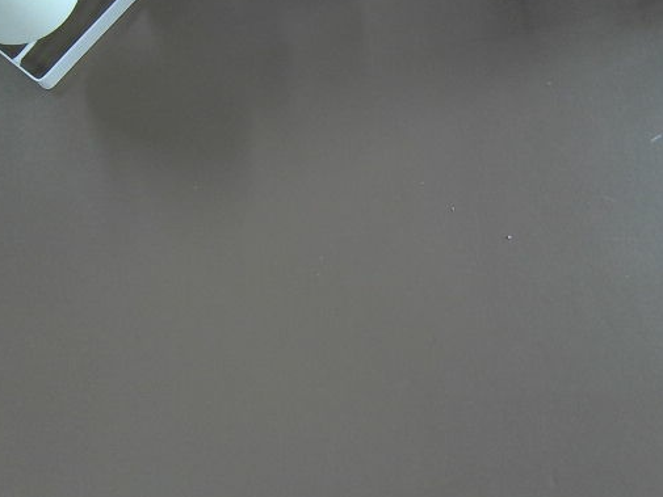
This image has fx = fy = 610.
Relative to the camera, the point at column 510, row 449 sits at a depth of 387 millimetres.
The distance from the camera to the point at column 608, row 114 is 425 millimetres.
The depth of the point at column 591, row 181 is 416 millimetres.
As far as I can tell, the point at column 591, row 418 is 390 millimetres from the camera.
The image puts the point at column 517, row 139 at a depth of 422 millimetres.
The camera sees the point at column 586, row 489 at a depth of 383 millimetres.
